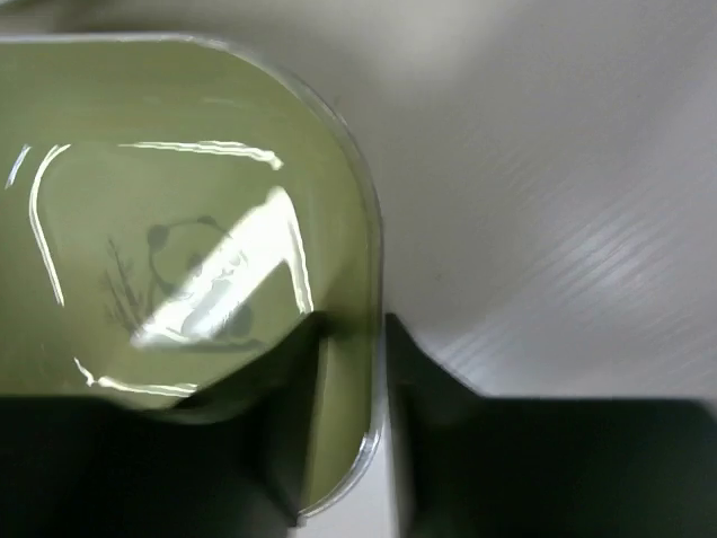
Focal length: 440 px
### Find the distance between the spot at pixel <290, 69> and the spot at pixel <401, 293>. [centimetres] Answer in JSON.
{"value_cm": 7.7}

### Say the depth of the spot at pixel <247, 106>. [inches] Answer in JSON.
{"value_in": 5.1}

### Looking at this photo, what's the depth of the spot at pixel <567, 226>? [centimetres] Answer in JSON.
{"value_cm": 13.2}

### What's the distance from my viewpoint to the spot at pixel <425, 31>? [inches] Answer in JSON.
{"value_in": 4.8}

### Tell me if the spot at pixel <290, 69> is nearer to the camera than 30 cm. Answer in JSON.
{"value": true}

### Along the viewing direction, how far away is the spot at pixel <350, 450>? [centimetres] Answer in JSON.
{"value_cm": 15.6}

